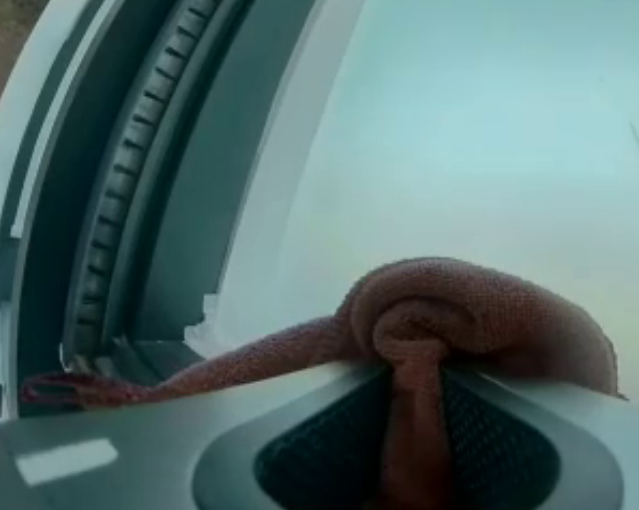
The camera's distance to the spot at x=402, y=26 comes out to 16.4 cm.
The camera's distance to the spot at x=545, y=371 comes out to 7.8 cm.
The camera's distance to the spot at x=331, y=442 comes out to 8.0 cm.
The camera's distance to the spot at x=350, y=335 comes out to 11.0 cm.
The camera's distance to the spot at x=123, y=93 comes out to 18.7 cm.
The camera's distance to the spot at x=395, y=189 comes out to 15.3 cm.
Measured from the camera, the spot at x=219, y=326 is 22.6 cm away.
